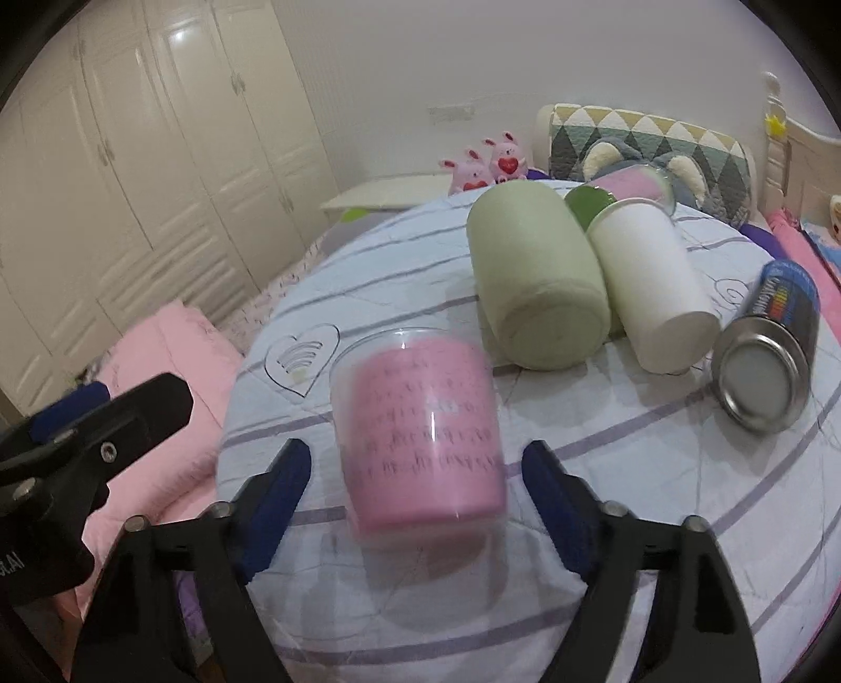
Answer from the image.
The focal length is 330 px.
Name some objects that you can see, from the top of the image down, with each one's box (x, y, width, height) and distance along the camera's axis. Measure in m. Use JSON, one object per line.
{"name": "pink rabbit figurine", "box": [484, 131, 44, 52], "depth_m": 0.754}
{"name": "pink rabbit figurine", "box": [439, 149, 56, 46], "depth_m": 0.624}
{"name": "pink green container", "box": [566, 163, 110, 68], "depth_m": 0.195}
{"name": "pink plastic cup", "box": [586, 164, 90, 52], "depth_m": 0.201}
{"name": "white paper cup", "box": [587, 199, 133, 175], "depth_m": 0.122}
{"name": "pink quilt", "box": [75, 302, 167, 316], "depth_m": 0.434}
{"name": "pink plastic cup", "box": [330, 328, 176, 215], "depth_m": 0.101}

